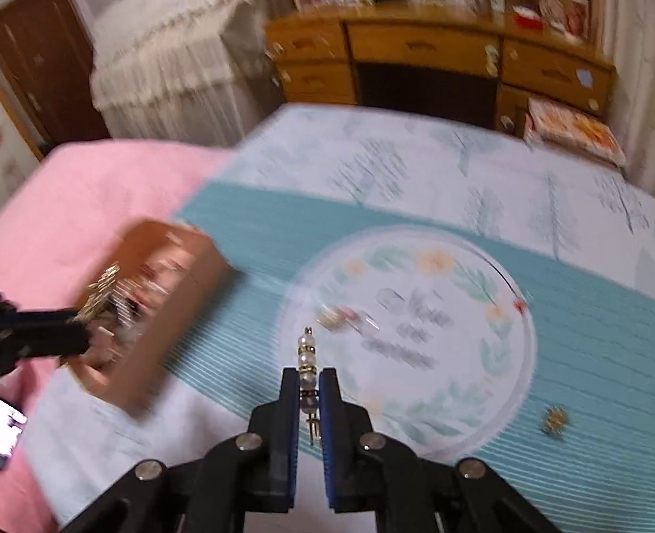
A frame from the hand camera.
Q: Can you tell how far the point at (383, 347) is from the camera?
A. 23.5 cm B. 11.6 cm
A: A
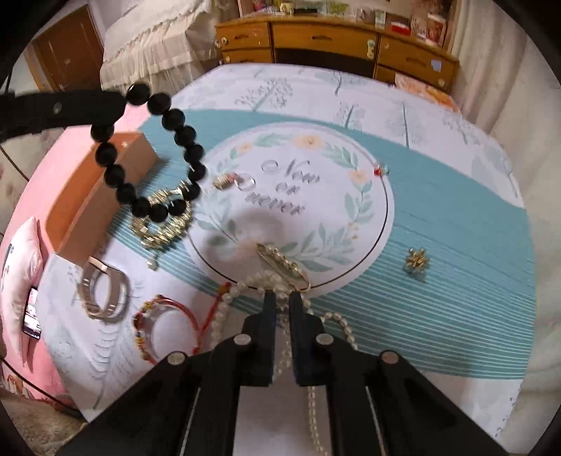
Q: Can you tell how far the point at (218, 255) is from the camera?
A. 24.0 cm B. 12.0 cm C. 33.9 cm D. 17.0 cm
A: D
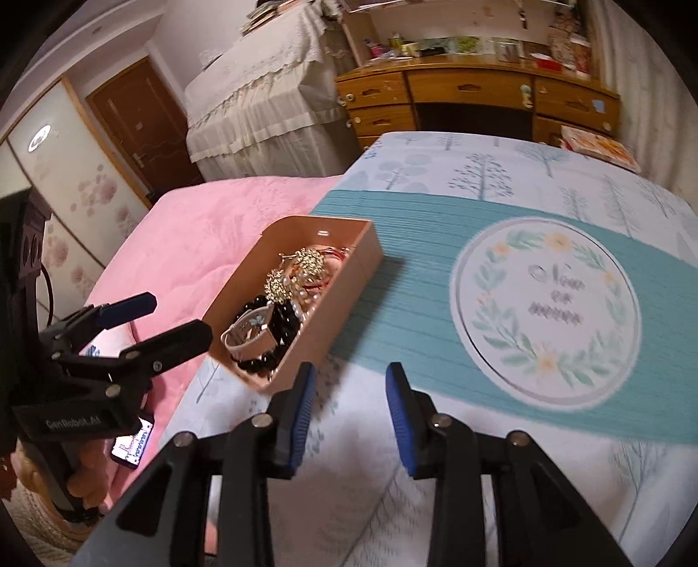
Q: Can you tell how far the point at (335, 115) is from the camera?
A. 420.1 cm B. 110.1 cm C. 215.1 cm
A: B
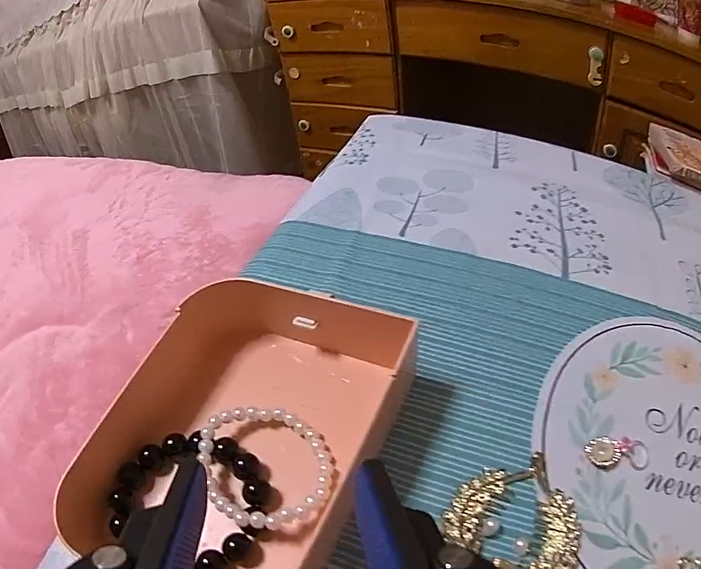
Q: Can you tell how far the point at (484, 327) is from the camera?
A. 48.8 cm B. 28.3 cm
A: B
